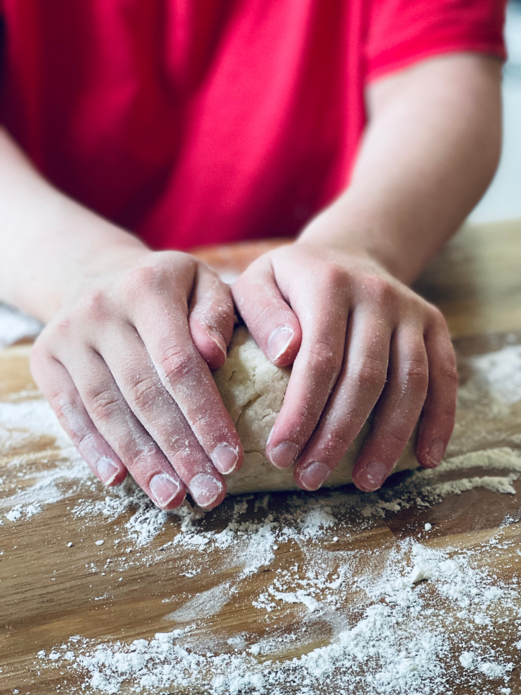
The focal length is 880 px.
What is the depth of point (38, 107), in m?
0.580
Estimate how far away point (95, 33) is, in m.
0.564
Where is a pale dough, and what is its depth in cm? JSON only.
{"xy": [259, 416], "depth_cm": 40.0}
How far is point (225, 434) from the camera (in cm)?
37.3
